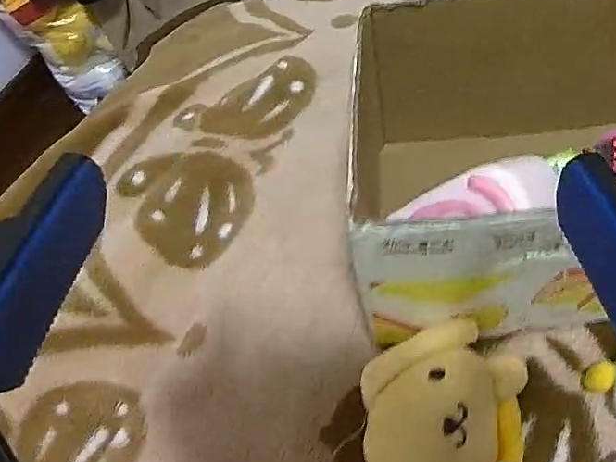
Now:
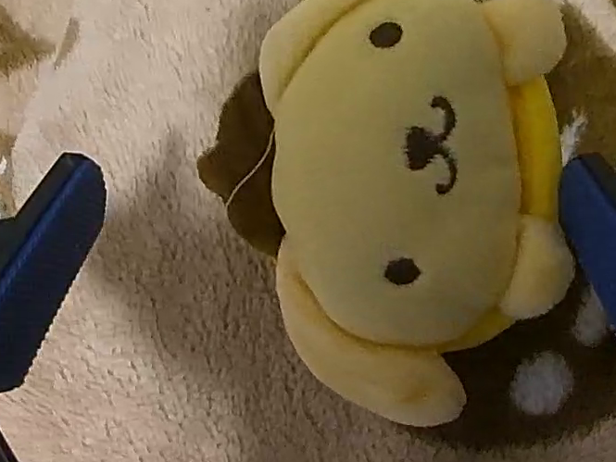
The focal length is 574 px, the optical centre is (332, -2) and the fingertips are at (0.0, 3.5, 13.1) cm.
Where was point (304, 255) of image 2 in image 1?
out of view
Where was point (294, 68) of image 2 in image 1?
[383, 386]
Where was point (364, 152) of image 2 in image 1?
[419, 428]
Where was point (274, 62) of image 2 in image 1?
[372, 382]
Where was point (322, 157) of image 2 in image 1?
[396, 429]
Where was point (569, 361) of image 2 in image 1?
out of view
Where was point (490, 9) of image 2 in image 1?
[489, 364]
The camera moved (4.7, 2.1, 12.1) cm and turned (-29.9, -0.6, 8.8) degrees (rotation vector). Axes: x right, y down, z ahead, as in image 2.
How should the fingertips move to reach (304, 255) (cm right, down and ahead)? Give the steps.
Same point in image 1: out of view, so can't triangulate
Depth ~ 11.2 cm
Right of the camera ~ -0.6 cm
Down from the camera ~ 5.4 cm
From the fingertips = (right, down, depth) - fingertips = (-0.6, 5.4, 11.2) - (0.0, 3.5, 13.1) = (-0.6, 1.9, -1.9) cm
Between the fingers? maybe
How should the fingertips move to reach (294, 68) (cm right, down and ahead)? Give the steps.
Same point in image 1: (383, 386)
Lens distortion: too large to triangulate
Depth ~ 12.4 cm
Right of the camera = (x - centre x) * depth / focal length = (294 - 332) * 12.4 / 574 = -0.8 cm
Down from the camera = (y - centre y) * depth / focal length = (68 - (-2)) * 12.4 / 574 = 1.5 cm
From the fingertips = (right, down, depth) - fingertips = (-0.8, 1.5, 12.4) - (0.0, 3.5, 13.1) = (-0.8, -2.0, -0.7) cm
Between the fingers? no
